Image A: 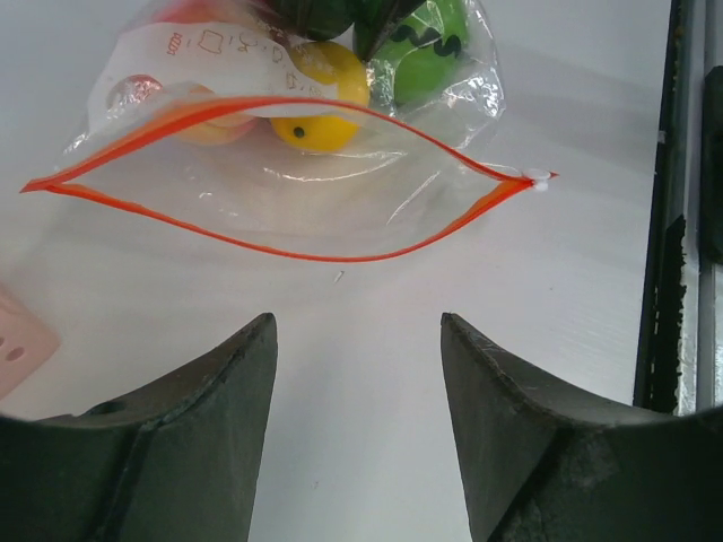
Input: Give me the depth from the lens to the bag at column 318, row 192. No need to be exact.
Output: ~30 centimetres.
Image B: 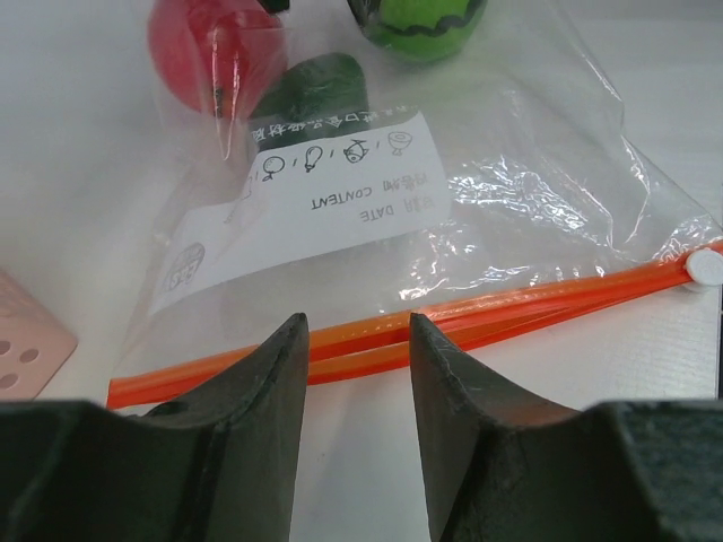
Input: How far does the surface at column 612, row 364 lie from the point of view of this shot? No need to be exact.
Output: ~18 centimetres.
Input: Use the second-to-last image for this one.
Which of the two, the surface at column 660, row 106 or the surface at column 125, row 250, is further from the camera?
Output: The surface at column 660, row 106.
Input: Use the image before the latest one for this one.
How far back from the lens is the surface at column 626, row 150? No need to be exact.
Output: ~33 centimetres.
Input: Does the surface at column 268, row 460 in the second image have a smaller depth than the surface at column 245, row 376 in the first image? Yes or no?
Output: Yes.
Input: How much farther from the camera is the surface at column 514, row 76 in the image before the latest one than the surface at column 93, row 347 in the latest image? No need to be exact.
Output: 12 centimetres.
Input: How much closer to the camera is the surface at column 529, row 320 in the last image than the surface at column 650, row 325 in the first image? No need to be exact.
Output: 9 centimetres.
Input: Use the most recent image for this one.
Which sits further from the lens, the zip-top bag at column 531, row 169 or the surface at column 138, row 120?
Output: The surface at column 138, row 120.
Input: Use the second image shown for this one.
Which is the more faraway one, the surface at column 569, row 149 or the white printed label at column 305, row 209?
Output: The surface at column 569, row 149.
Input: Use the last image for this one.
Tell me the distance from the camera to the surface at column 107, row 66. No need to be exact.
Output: ~36 centimetres.
